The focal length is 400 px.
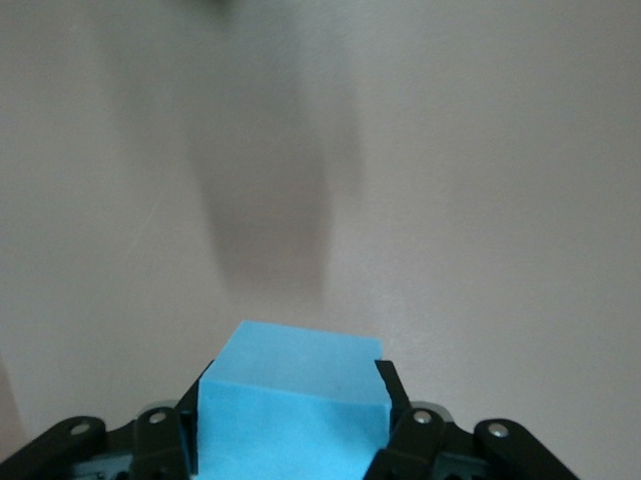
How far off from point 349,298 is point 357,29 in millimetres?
170

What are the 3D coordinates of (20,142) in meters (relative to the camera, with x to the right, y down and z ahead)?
(-0.188, -0.061, 0.252)

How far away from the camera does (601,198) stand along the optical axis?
0.26m

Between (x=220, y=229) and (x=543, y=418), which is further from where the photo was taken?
(x=543, y=418)

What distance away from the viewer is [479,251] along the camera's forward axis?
0.27m

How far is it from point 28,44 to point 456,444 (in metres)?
0.30

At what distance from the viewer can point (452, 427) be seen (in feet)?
0.36

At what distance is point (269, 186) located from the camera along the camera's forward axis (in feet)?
0.84

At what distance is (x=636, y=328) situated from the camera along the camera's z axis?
0.27m

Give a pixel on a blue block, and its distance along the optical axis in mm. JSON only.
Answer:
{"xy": [292, 407], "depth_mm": 112}

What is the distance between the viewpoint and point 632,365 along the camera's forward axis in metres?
0.28

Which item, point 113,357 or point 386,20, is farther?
point 113,357

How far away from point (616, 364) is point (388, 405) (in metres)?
0.26

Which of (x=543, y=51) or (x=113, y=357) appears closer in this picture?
(x=543, y=51)

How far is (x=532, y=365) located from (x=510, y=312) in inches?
1.76

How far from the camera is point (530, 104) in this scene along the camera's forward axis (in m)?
0.25

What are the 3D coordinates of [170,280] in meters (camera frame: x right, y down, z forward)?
(-0.101, 0.027, 0.269)

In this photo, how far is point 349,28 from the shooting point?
0.785ft
